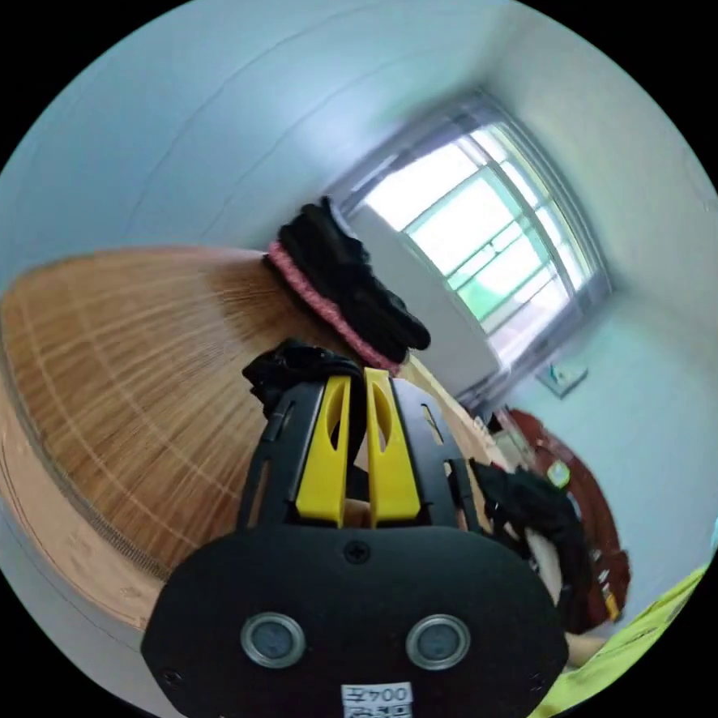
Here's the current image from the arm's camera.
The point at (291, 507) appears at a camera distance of 5.8 cm.
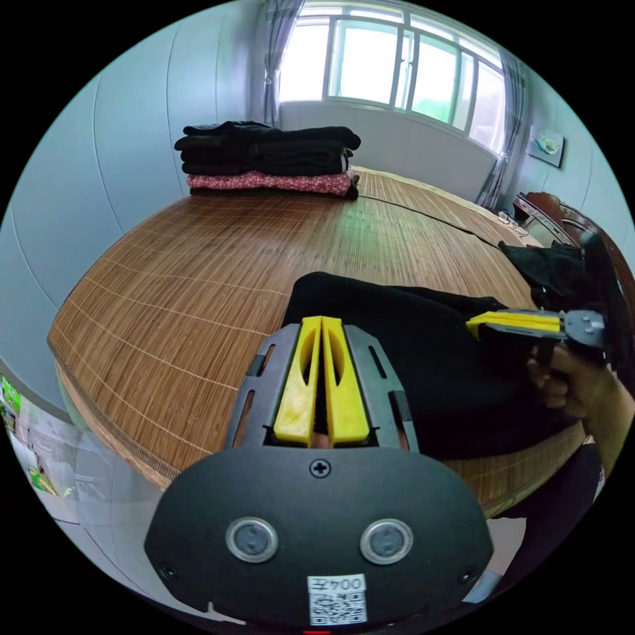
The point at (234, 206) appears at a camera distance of 40.9 cm.
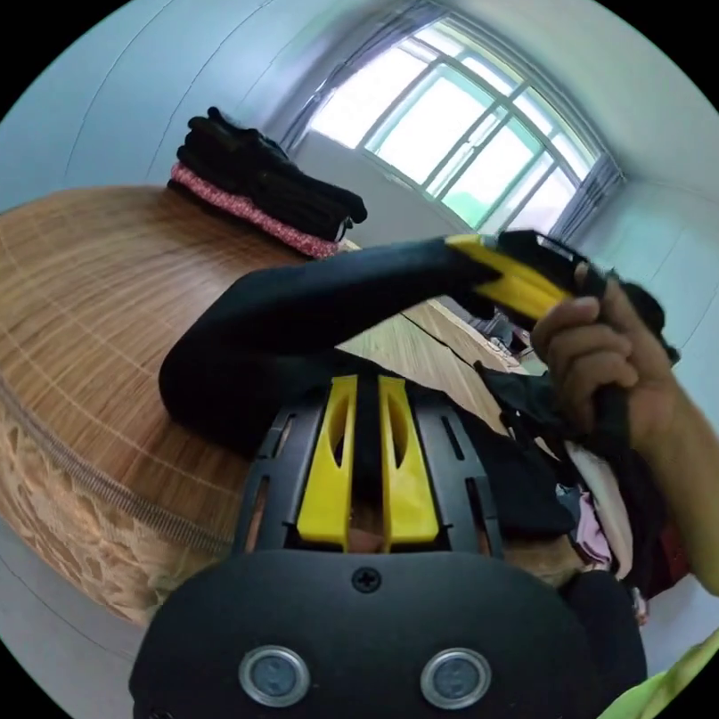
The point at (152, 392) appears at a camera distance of 15.7 cm.
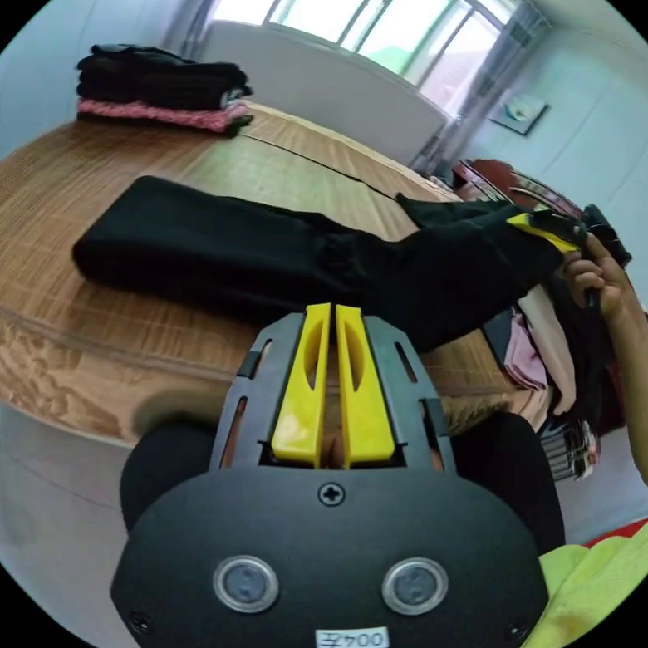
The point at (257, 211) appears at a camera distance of 28.6 cm.
